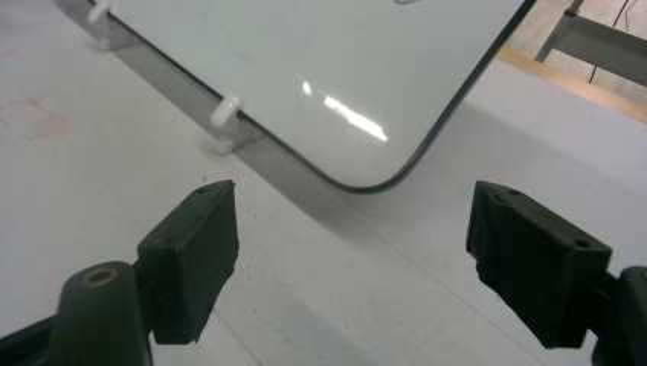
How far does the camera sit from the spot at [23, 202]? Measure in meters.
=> 0.182 meters
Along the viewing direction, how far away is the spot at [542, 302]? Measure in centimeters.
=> 7.3 centimeters
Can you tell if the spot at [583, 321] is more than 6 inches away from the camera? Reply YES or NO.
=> NO
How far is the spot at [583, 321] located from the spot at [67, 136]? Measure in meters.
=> 0.274 meters
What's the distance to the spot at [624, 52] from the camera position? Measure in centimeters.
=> 129.3 centimeters
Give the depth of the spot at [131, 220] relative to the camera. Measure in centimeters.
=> 18.3 centimeters
